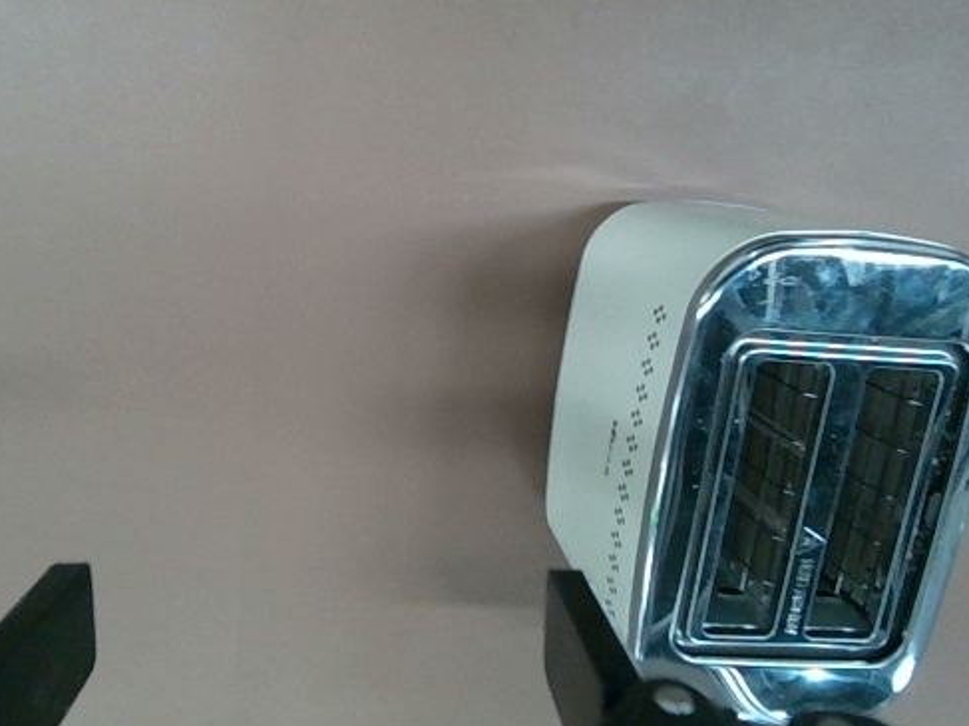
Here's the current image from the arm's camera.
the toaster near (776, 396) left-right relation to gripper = Right
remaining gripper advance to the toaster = 0.204 m
